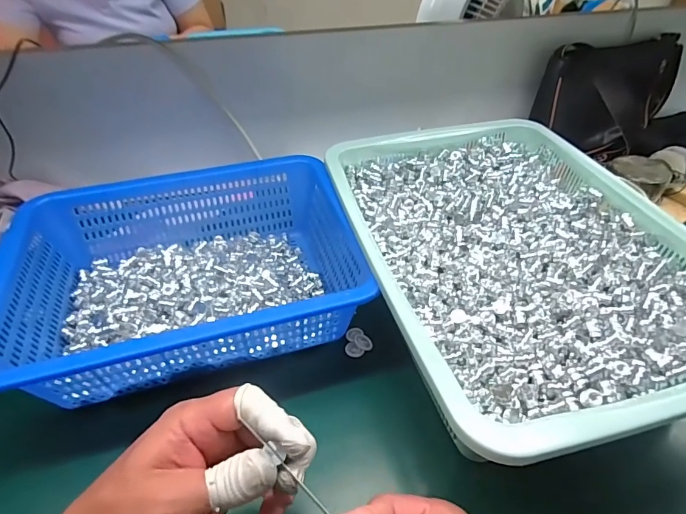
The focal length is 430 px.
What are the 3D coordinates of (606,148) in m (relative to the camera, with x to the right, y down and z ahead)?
(0.467, -0.193, 0.750)

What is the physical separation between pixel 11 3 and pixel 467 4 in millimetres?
998

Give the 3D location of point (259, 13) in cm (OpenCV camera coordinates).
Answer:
(-44.2, -129.3, 227.6)

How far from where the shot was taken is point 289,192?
574 mm

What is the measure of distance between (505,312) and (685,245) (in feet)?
0.67

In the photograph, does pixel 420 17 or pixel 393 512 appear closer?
pixel 393 512

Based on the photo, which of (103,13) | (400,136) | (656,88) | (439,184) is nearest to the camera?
(439,184)

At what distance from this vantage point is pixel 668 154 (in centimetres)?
65.0

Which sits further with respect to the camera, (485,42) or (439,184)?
(485,42)

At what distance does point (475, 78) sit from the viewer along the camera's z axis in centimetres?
73.2

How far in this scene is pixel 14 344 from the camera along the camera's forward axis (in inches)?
14.91

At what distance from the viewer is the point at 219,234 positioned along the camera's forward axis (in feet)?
1.88

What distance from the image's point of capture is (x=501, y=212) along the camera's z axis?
508 mm

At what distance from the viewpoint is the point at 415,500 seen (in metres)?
0.26

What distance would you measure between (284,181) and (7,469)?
426 millimetres

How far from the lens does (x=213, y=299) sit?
18.18 inches

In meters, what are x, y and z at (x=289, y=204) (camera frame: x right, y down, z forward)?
(-0.073, -0.072, 0.581)

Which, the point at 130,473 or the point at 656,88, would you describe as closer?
the point at 130,473

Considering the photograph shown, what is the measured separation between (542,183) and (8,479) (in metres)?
0.68

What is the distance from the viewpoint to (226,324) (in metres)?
0.35

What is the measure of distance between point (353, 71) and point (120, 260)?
0.46m

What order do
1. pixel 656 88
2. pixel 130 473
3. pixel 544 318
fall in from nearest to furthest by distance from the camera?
1. pixel 130 473
2. pixel 544 318
3. pixel 656 88

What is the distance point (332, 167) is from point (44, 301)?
0.34m
